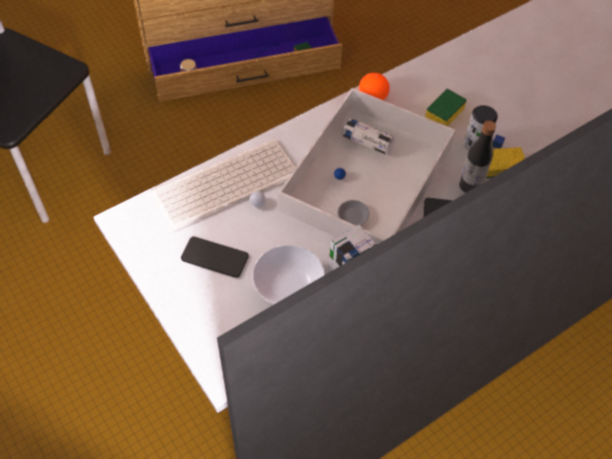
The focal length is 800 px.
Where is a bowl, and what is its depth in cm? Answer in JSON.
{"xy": [353, 212], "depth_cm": 199.3}
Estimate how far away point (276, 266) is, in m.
1.897
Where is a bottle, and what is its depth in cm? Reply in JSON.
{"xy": [478, 159], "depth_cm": 192.6}
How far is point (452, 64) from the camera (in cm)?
230.0
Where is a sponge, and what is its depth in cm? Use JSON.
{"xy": [446, 107], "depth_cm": 215.5}
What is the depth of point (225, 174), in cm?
204.2
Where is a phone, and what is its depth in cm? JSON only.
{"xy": [214, 256], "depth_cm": 191.1}
